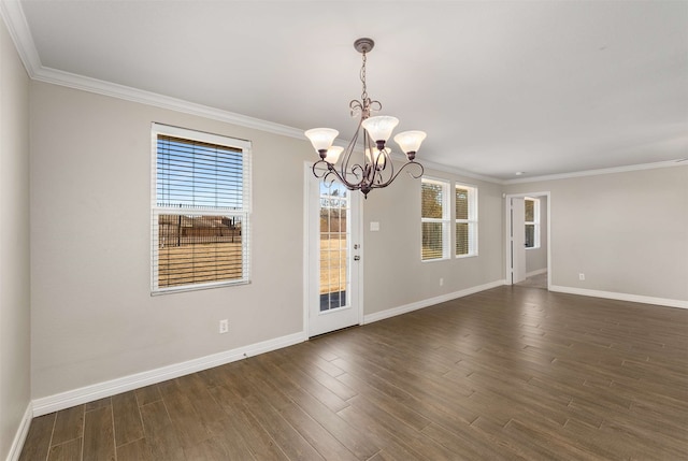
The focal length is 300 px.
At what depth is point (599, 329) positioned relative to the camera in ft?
12.9

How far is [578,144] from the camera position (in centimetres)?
409

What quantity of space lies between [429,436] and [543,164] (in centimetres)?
518

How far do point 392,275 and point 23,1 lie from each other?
431 centimetres

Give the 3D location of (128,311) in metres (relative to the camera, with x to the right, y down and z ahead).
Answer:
(-1.79, 0.67, 2.52)

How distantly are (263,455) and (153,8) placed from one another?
2.56m

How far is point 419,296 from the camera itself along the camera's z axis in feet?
16.5

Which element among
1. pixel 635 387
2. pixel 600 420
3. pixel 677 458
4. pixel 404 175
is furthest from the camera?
pixel 404 175

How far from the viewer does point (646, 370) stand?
2795 millimetres

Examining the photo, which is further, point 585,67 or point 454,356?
point 454,356

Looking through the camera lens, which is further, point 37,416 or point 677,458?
point 37,416

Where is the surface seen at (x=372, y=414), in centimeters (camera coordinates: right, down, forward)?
(20, 131, 216)

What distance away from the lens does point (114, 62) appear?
6.95ft

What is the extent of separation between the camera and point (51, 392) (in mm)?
2219

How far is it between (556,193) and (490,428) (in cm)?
589

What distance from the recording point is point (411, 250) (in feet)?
16.1

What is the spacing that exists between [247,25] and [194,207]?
5.59 ft

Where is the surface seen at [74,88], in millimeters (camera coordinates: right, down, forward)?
(-2070, -1091, 2324)

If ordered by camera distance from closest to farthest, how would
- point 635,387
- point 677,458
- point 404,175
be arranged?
1. point 677,458
2. point 635,387
3. point 404,175

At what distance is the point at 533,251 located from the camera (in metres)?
8.59

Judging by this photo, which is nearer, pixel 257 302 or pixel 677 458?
pixel 677 458

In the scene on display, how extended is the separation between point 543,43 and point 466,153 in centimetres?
276

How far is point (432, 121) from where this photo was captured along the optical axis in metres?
3.27
